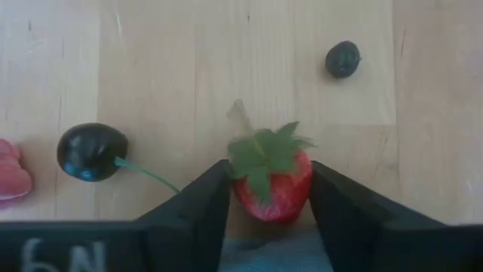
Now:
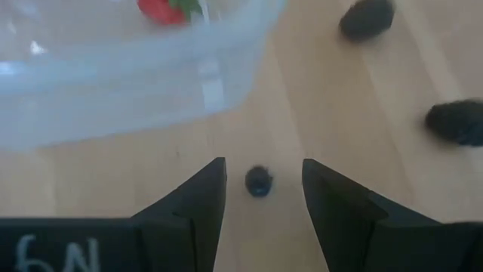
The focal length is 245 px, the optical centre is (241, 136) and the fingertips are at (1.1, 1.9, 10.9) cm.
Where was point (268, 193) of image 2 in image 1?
[352, 75]
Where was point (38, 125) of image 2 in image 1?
out of view
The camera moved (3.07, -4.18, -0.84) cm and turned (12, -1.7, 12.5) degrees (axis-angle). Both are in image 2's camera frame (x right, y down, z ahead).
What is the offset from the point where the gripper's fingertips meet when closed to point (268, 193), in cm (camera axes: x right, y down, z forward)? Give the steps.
Same point in image 1: (352, 75)
Lens distortion: small
Without the rotation = (352, 75) rotated by (-12, 1.7, -12.5) degrees = (346, 104)
Parallax in y = 104 − 193 = -89 px
Pixels from centre = 104 − 136 = -32 px
Depth = (focal length × move down − pixels from centre × move ahead) ÷ parallax = (245 × (-4.18) − (-32) × (-0.84)) ÷ (-89) = (-1024.1 − 26.88) ÷ (-89) = -1050.98 ÷ (-89) = 11.8 cm
Right of the camera = (x − centre x) × depth ÷ focal length = (268 − 241) × 11.8 ÷ 245 = 1.3 cm
Down from the camera = (y − centre y) × depth ÷ focal length = (193 − 136) × 11.8 ÷ 245 = 2.7 cm
Offset = (right, down, depth) − fingertips = (1.3, 2.7, 11.8) − (1.1, 1.9, 10.9) = (0.2, 0.8, 0.9) cm
Between the fingers? maybe
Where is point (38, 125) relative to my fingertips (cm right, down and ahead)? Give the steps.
Same point in image 1: out of view, so can't triangulate
Estimated depth ≈ 13.9 cm
Right of the camera ≈ -11.7 cm
Down from the camera ≈ -0.6 cm
Offset = (right, down, depth) − fingertips = (-11.7, -0.6, 13.9) − (1.1, 1.9, 10.9) = (-12.8, -2.5, 3.0) cm
Between the fingers? no
